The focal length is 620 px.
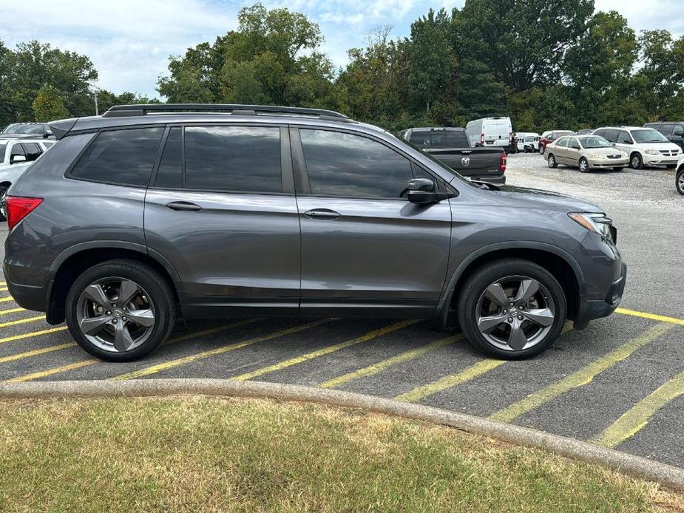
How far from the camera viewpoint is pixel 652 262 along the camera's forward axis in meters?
8.43

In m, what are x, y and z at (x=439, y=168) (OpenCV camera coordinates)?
(0.75, -0.67, 4.74)

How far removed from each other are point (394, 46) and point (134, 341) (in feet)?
252

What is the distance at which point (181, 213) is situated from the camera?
454 cm

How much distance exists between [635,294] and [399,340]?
10.0 feet

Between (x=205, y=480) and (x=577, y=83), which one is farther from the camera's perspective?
(x=577, y=83)

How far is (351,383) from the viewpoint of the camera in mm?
4309

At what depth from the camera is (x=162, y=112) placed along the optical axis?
4.93m

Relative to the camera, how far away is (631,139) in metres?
25.7

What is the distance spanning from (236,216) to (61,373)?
67.7 inches

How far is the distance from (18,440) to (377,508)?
1.95 m

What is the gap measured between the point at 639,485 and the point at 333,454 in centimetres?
146

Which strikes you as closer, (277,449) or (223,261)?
(277,449)

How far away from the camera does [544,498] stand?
2.79 metres

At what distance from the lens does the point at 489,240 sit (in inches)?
180

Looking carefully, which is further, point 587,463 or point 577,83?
point 577,83

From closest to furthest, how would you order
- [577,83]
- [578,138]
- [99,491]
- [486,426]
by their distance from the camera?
[99,491]
[486,426]
[578,138]
[577,83]

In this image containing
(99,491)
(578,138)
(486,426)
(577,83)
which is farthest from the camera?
(577,83)

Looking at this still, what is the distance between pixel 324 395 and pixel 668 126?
1195 inches

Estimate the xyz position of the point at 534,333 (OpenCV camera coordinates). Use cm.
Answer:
(147, 59, 475)

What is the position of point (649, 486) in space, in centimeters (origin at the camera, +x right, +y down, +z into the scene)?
(144, 108, 291)

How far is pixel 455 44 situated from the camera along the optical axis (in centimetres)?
7581

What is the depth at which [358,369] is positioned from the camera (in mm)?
4578
